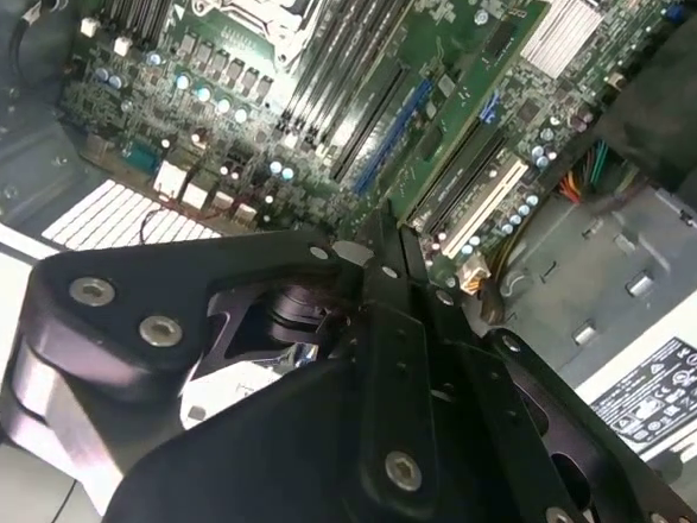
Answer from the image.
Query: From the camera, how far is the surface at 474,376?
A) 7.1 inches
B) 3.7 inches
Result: B
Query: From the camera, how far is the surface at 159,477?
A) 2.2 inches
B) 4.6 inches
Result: A
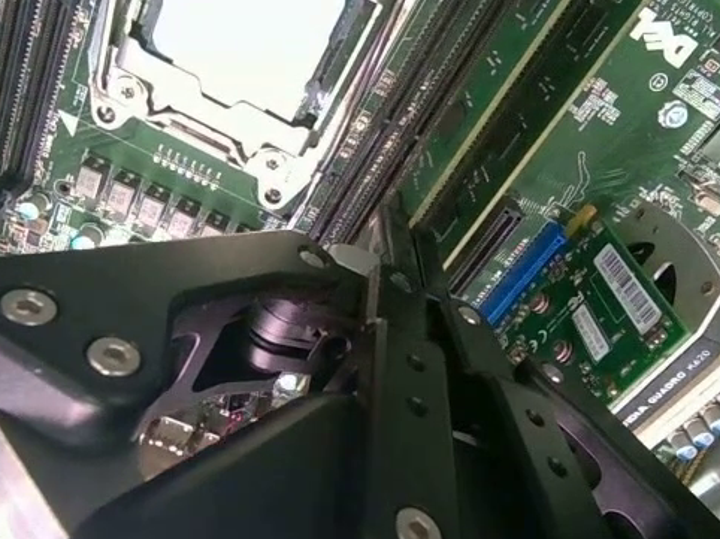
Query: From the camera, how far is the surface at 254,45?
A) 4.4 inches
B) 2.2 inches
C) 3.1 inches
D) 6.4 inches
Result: D
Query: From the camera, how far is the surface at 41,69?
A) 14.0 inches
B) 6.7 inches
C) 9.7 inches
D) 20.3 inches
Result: B
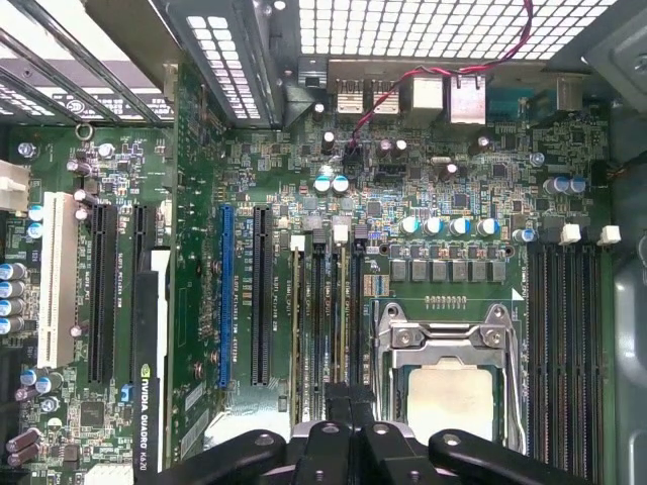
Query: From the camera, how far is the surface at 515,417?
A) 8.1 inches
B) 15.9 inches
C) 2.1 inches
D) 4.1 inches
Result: A
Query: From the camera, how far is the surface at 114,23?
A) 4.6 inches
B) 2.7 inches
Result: A
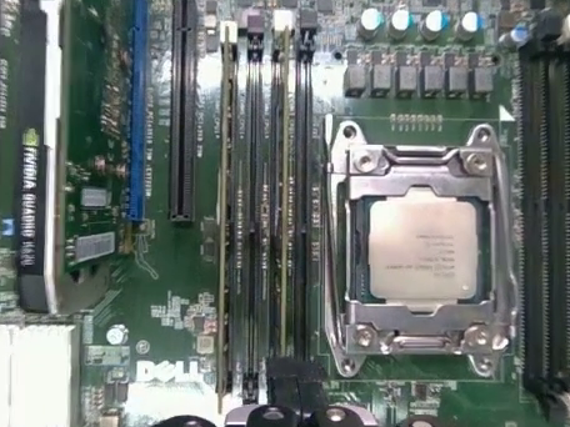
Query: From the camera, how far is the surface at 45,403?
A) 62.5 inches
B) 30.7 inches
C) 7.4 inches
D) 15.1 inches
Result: C
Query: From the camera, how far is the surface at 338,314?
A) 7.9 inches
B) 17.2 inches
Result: A
